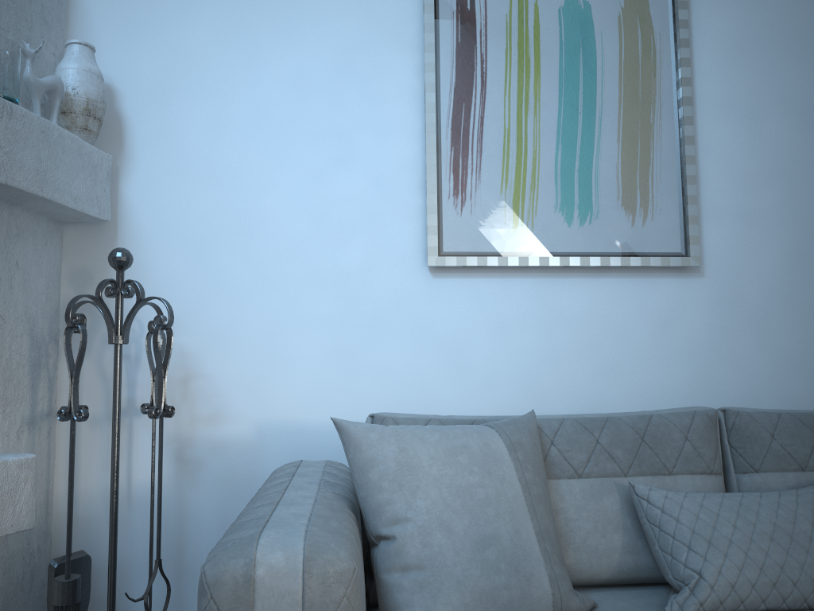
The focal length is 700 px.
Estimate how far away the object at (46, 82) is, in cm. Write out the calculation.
Opposite edges: (28, 43), (54, 124)
Physical size: about 25.1 cm
Size in the image = sqrt((54 - 28)^2 + (124 - 43)^2) = 85 px
Distance from the camera = focal length * physical size / size in the image = 700 * 25.1 / 85 = 206.7 cm
